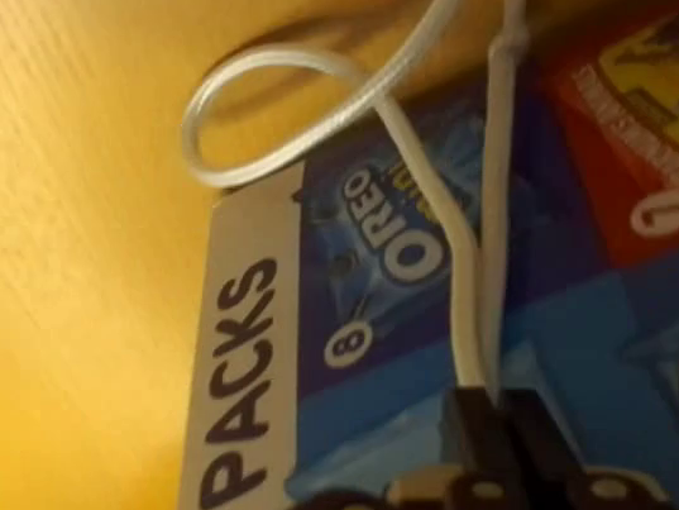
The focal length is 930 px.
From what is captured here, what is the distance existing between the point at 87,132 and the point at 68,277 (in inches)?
2.71

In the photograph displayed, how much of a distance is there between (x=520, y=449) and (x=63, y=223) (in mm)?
250

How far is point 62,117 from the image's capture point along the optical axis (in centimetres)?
32.4

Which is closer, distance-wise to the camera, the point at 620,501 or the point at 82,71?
the point at 620,501

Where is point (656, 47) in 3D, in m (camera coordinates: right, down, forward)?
(0.084, -0.055, 0.253)

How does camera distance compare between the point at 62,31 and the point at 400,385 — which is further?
the point at 62,31

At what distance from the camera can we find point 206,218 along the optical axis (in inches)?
13.71

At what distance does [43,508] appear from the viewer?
18.10 inches

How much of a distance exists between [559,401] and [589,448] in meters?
0.013

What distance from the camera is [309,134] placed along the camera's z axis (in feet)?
1.034

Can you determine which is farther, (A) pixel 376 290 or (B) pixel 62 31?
(B) pixel 62 31

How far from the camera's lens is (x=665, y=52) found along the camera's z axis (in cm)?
24.9

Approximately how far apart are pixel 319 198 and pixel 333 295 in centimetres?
5.5

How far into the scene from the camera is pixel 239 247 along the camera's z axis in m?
0.298

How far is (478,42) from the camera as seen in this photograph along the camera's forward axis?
0.302m

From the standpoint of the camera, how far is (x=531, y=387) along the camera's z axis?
17.7cm

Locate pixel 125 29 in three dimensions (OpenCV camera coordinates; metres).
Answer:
(-0.069, -0.072, 0.303)

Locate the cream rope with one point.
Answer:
(464, 286)
